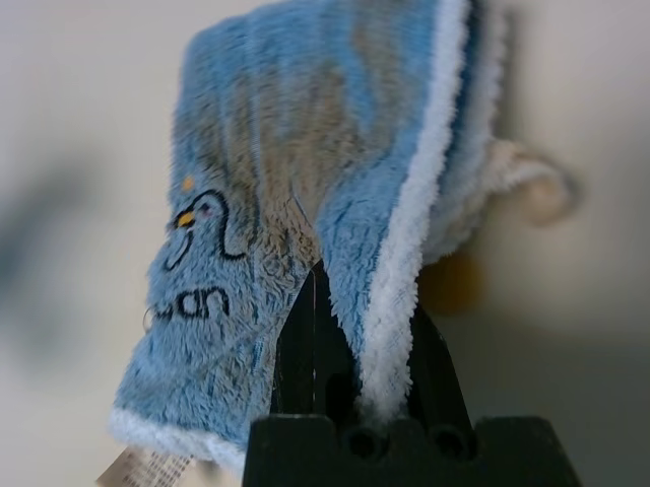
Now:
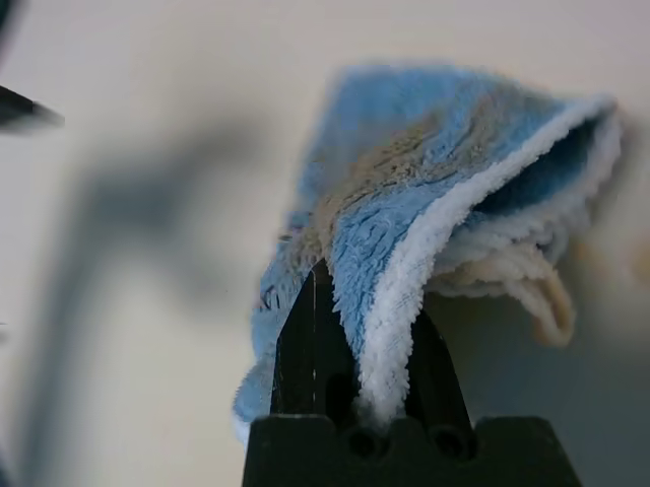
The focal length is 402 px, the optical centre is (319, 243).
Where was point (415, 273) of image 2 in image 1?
moved
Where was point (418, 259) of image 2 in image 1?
moved
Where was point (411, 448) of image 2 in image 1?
on the gripper
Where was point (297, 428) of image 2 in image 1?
on the gripper
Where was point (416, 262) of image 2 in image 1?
moved
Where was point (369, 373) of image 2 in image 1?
moved
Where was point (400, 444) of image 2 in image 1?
on the gripper
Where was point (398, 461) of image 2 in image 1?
on the gripper
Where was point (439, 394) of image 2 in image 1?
on the gripper
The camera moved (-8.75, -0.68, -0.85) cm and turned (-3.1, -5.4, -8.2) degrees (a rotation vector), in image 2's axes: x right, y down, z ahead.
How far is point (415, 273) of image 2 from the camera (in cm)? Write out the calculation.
In image 1: it moved, so can't triangulate
Estimated depth: about 8.8 cm
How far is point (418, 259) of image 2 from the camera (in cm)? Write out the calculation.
In image 1: it moved, so can't triangulate
Estimated depth: about 8.9 cm
